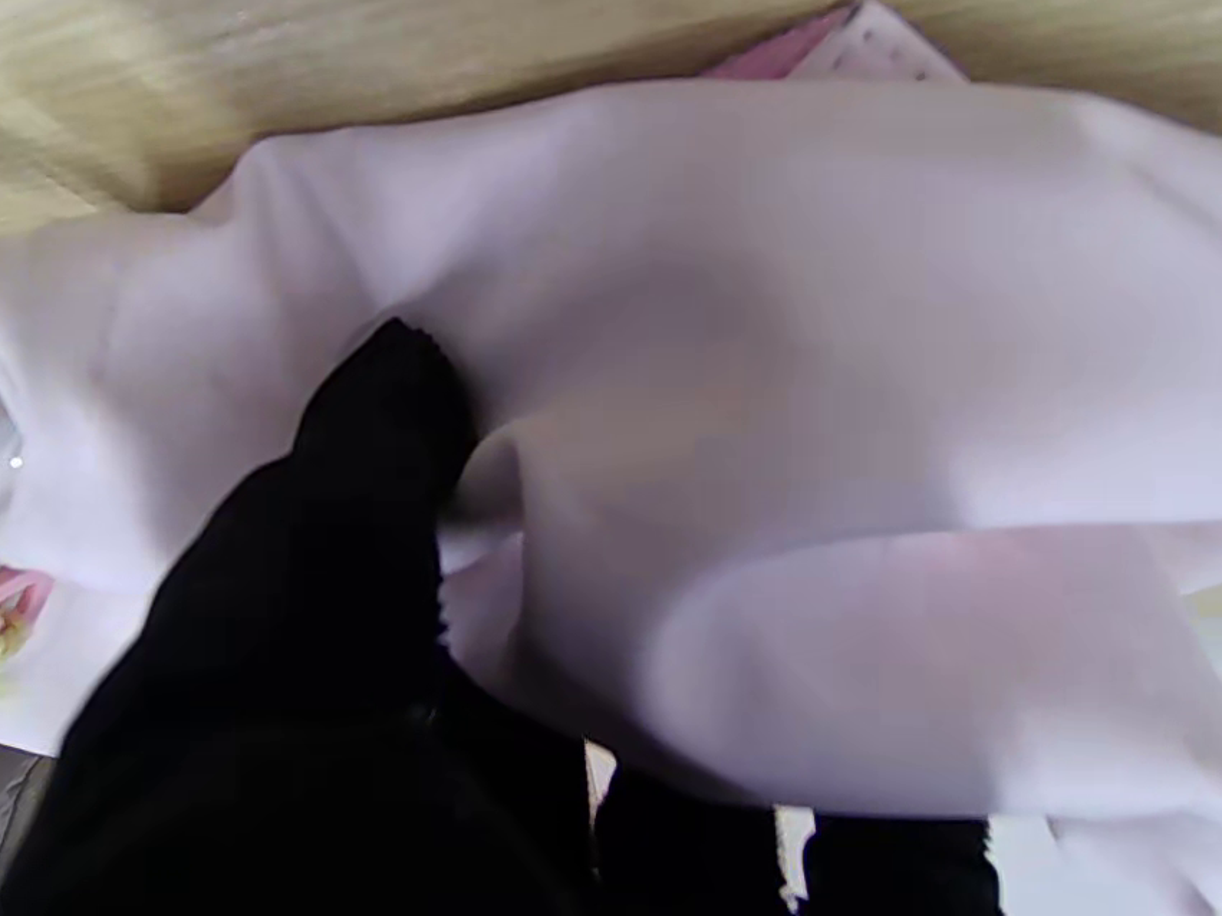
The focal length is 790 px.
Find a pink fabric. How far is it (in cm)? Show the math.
Position in the image: (857, 358)
Opposite edges: (591, 739), (685, 81)
Apparent span = √((685 - 591)² + (739 - 81)²) = 665 px
Real span ≈ 8.2 cm
Depth = focal length × real span / apparent span = 790 × 8.2 / 665 = 9.7 cm
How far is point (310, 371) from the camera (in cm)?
12.6
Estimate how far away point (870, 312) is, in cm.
9.5
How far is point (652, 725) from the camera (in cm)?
9.3
